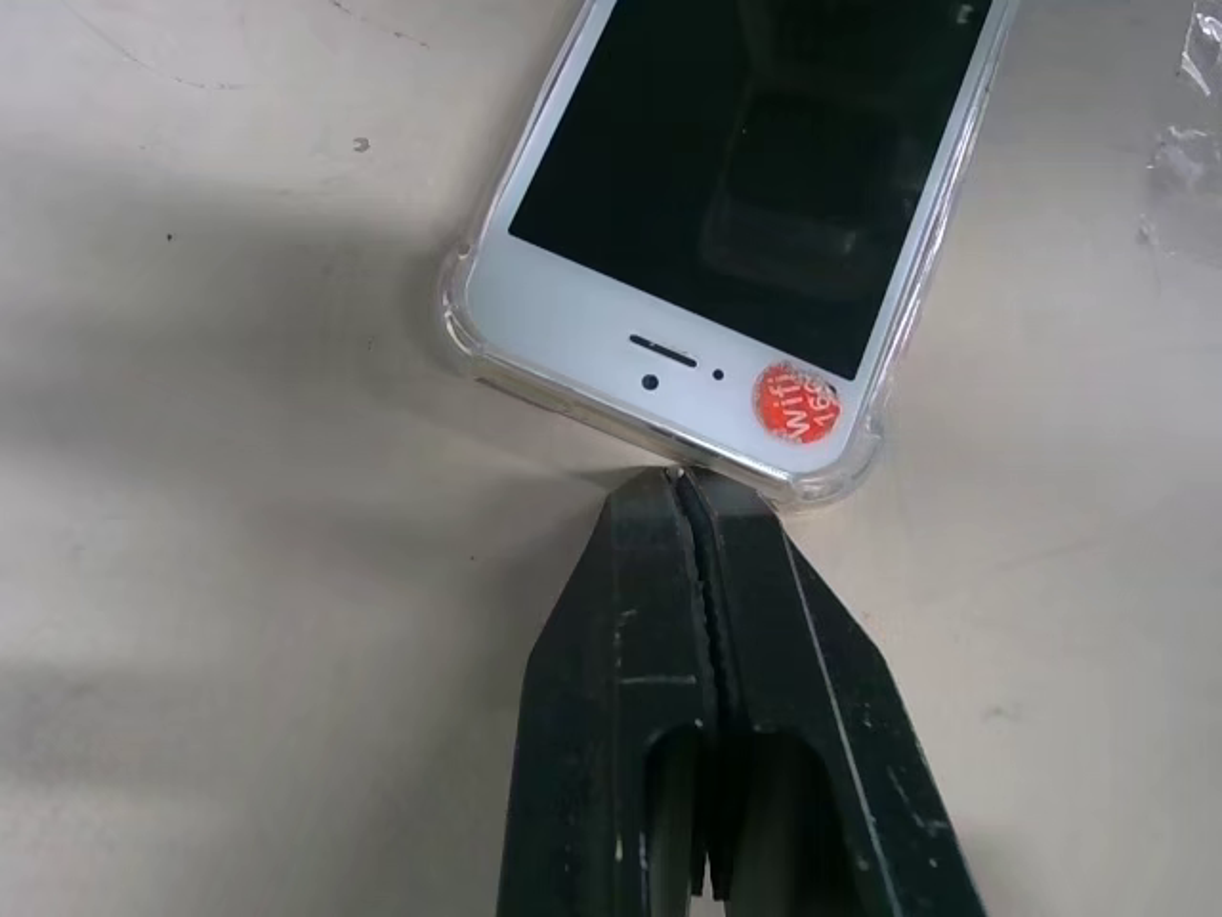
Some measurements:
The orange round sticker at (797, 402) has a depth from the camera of 101 mm.
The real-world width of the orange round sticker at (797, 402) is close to 12 mm.
